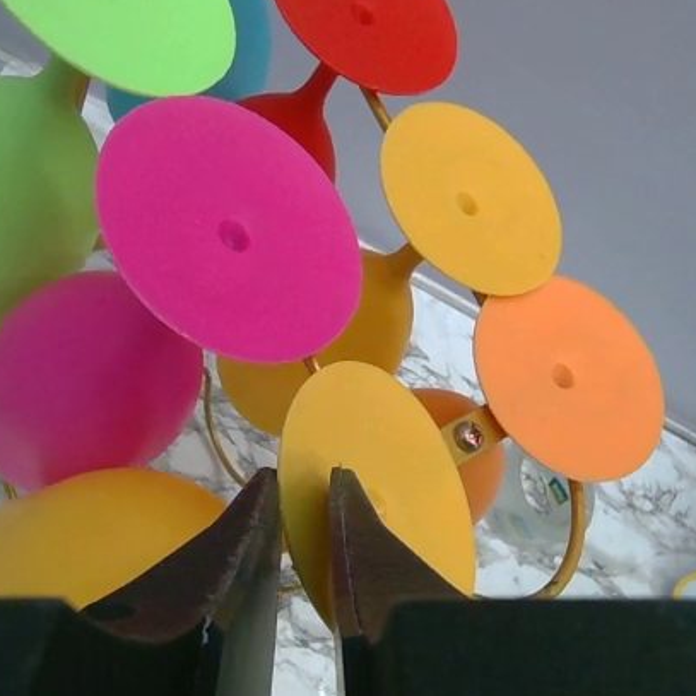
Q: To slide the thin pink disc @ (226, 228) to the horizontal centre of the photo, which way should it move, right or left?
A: Right
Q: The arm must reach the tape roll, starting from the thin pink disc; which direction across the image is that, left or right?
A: Right
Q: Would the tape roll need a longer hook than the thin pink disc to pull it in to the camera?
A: Yes
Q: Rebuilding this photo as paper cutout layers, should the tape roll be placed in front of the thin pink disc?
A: No
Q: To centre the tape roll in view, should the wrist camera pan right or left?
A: Right
